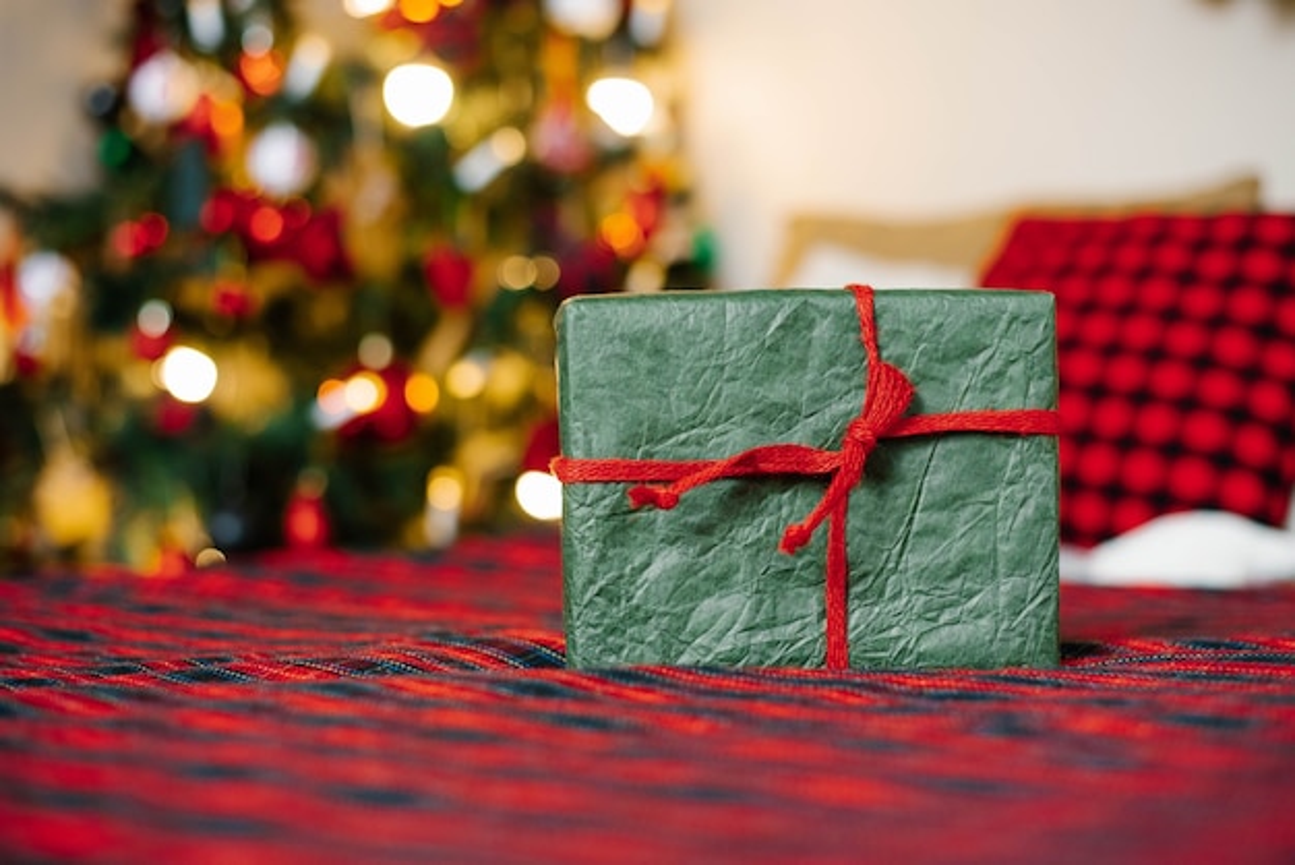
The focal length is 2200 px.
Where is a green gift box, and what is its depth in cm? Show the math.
Pixel: (811, 476)
Edge pixels: (559, 476), (1056, 481)
Size in the image = sqrt((1056 - 559)^2 + (481 - 476)^2) = 497 px
Real size: about 19.5 cm
Distance = focal length * real size / size in the image = 2200 * 19.5 / 497 = 86.3 cm
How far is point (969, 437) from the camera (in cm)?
87.1
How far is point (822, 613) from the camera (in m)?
0.869
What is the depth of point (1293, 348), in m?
1.197
